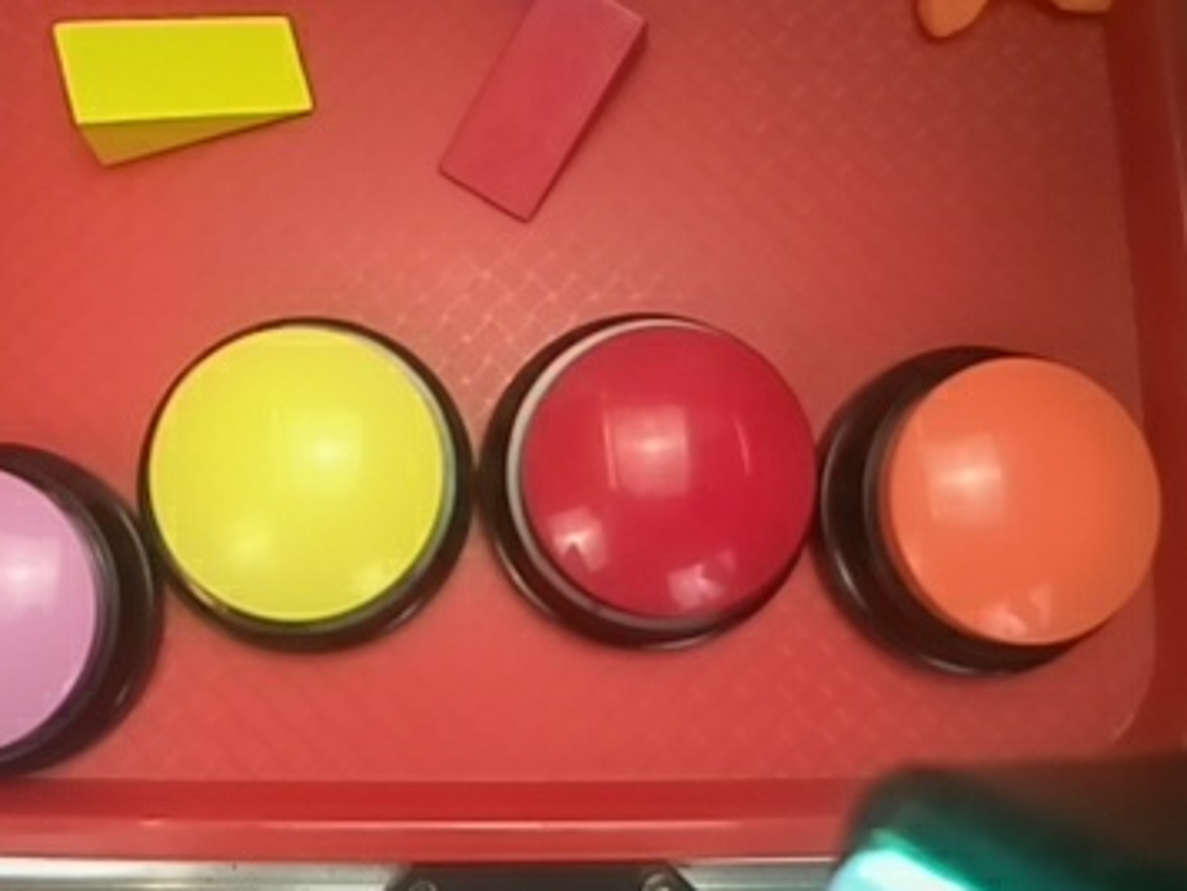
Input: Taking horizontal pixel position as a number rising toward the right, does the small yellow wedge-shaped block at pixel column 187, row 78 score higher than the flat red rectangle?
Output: no
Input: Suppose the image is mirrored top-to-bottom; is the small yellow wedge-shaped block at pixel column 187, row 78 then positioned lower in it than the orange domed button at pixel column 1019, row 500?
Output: yes
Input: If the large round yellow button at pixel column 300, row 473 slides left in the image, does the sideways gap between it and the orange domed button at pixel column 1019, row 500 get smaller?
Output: no
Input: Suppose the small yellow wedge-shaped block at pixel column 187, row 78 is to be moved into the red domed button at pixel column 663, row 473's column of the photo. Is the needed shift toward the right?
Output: yes
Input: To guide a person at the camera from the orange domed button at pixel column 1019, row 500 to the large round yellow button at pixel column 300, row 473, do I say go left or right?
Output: left
